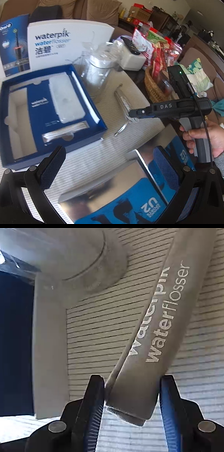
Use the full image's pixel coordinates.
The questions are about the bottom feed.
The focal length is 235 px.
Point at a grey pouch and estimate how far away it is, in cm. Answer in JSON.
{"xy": [162, 321], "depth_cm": 11.3}
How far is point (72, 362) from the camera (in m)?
0.173
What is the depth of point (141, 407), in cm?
10.8
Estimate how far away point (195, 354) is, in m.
0.130
